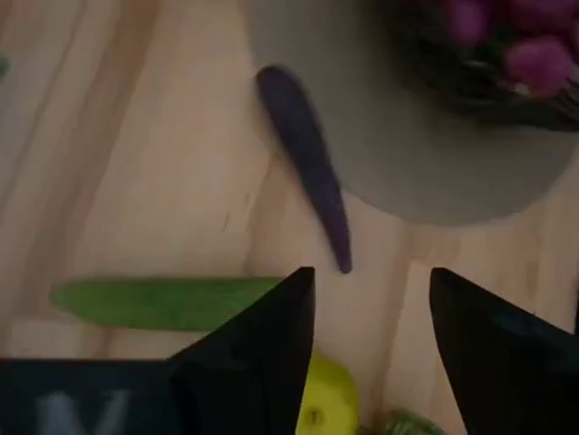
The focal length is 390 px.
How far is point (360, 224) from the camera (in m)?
0.33
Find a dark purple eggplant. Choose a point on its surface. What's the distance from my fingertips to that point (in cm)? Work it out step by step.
Where the fingertips would meet: pixel (379, 289), depth ≈ 11.0 cm
Dark purple eggplant: pixel (282, 94), depth ≈ 28.6 cm
Forward = object depth − fingertip depth = 28.6 − 11.0 = 17.6 cm
Right of the fingertips ≈ -5.4 cm
Down from the fingertips ≈ -11.2 cm
Distance = √(forward² + right² + down²) = √(17.6² + (-5.4)² + (-11.2)²) = 21.5 cm
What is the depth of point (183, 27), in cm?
30.3
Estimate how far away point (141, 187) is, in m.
0.28
